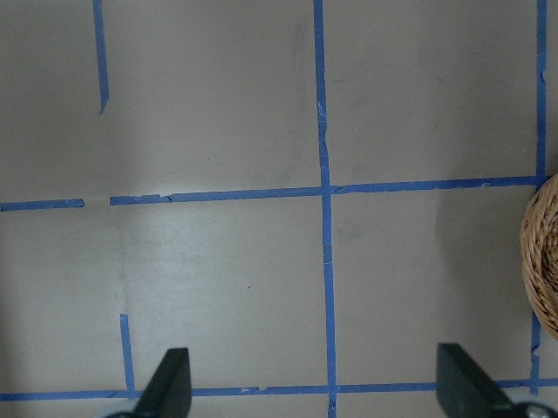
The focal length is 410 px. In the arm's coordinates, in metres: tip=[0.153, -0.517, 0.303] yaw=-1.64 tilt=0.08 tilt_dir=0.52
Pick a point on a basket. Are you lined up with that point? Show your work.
Basket: pixel (539, 225)
Where the gripper would land: (303, 246)
Error right in the image: about 0.220 m
Error up in the image: about 0.027 m
Image right, in the arm's axes = (cos(yaw), sin(yaw)) = (cos(-1.64), sin(-1.64)) = (-0.069, -0.998)
Image up, in the arm's axes = (-sin(yaw), cos(yaw)) = (0.998, -0.069)
Move = error right * image right + error up * image up = 0.220 * (-0.069, -0.998) + 0.027 * (0.998, -0.069) = (0.012, -0.221) m
New position = tip + move = (0.153, -0.517) + (0.012, -0.221) = (0.165, -0.738) m
Distance to move = sqrt(0.012^2 + (-0.221)^2) = 0.221 m
Lined up (within 0.02 m)? 0.221 >= 0.02, so no
